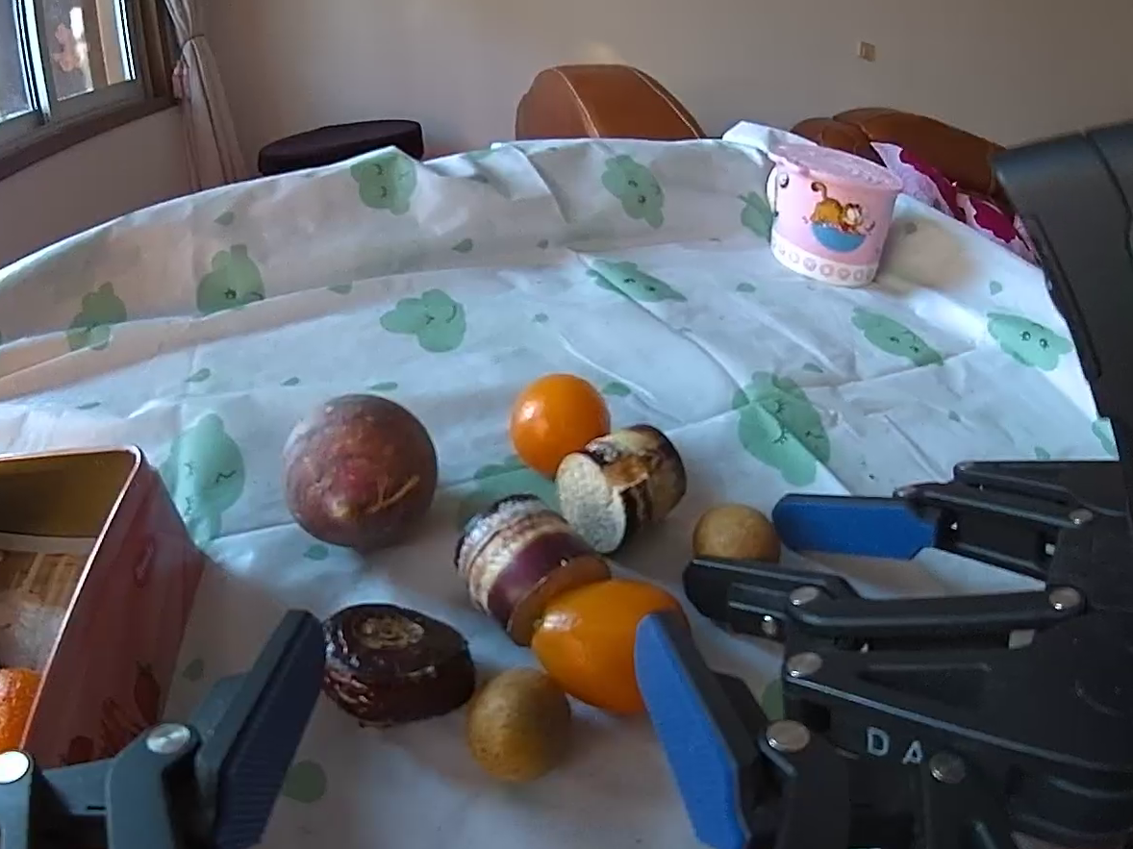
[request] what is distance of the dark reddish round fruit near (359, 473) to the camera
[reply] 0.161 m.
[request] Could you tell me the width of the dark reddish round fruit near (359, 473)?
[reply] 0.046 m.
[request] Along the viewing direction, how far away is the dark ribbed disc near (397, 665)?
[reply] 0.129 m.
[request] What's the z-distance of the pink tin near (152, 555) from the camera?
[reply] 0.150 m.
